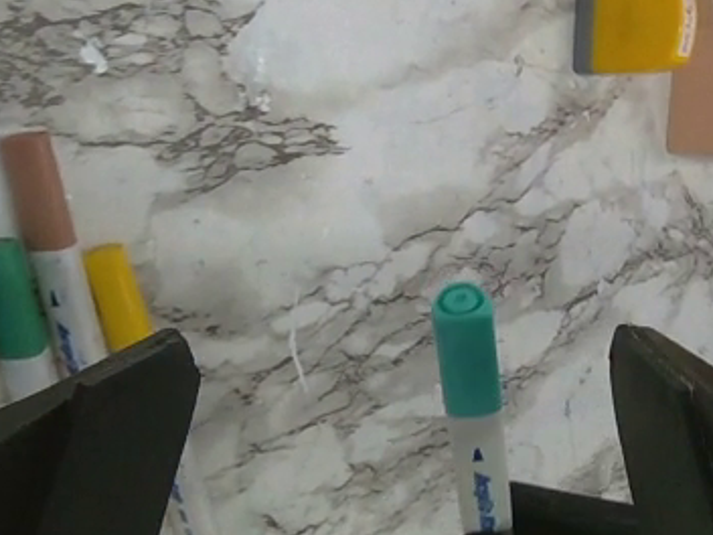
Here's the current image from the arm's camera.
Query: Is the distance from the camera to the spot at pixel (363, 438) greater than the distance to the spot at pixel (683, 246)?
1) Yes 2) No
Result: 2
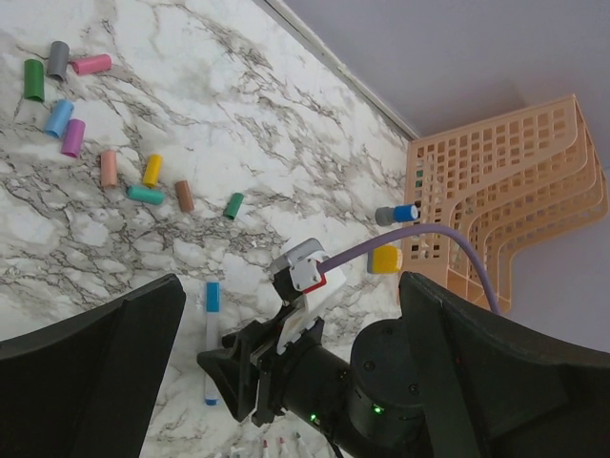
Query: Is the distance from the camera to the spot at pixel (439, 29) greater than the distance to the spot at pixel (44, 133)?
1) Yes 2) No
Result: 1
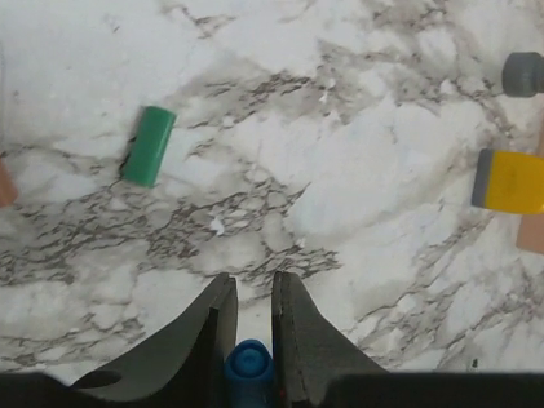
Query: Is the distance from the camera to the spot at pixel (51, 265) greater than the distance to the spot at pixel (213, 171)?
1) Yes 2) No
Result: 2
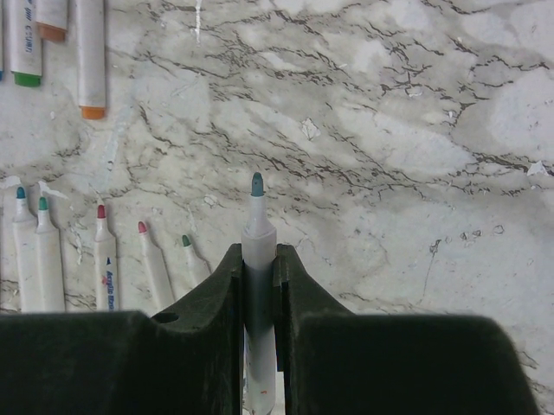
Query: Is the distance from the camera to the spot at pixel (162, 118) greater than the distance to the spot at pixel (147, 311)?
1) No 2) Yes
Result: 1
